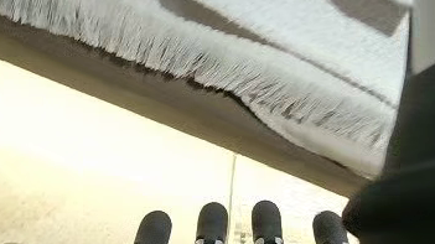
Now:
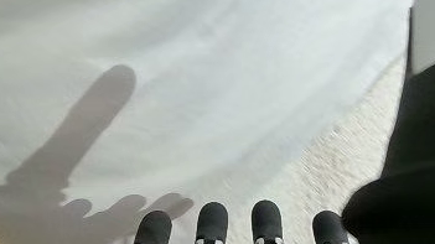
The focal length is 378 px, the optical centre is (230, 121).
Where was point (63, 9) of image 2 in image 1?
out of view
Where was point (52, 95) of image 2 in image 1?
out of view
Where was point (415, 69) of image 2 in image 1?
on the gripper
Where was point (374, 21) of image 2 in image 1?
out of view
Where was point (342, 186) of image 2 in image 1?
out of view
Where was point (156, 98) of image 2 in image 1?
out of view
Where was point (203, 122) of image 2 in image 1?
out of view
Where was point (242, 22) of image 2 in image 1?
out of view
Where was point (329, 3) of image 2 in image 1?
out of view
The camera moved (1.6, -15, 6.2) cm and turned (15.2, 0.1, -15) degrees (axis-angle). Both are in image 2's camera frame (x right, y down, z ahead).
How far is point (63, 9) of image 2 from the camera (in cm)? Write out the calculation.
Same point in image 1: out of view, so can't triangulate
Depth ≈ 18.5 cm
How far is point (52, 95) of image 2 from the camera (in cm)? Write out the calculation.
Same point in image 1: out of view, so can't triangulate
Depth ≈ 21.2 cm
